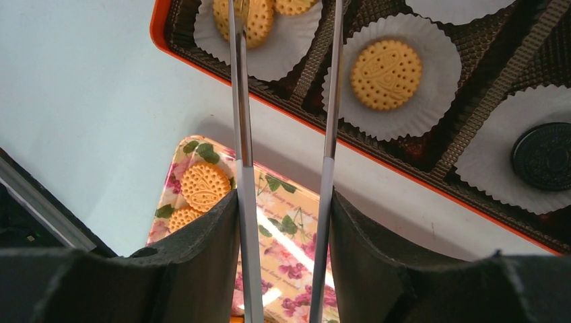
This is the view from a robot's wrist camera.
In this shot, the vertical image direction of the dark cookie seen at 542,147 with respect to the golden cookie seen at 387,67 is down.
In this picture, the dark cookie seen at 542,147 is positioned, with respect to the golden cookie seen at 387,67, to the right.
